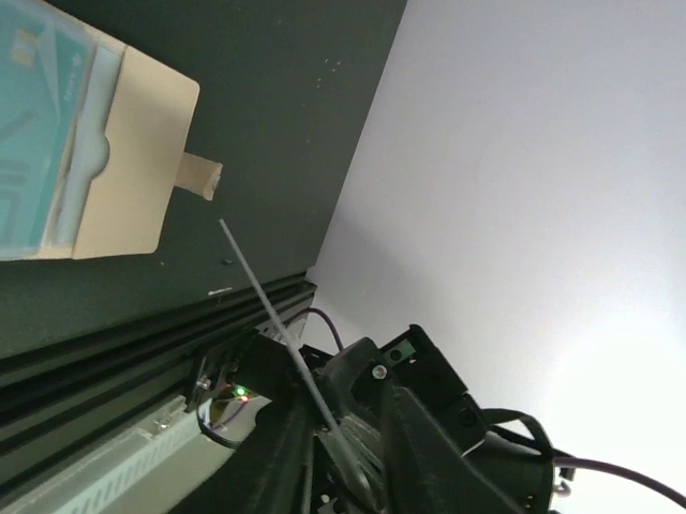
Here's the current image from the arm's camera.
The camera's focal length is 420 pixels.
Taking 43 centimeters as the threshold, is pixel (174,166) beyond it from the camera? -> no
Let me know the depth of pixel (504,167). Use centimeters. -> 71 centimeters, roughly.
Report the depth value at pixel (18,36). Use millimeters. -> Close to 138 millimeters.
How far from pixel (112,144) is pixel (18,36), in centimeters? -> Best guess: 6 centimeters.
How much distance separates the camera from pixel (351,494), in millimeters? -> The camera is 157 millimeters from pixel (351,494).
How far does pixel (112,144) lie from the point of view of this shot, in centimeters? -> About 20 centimeters from the camera.
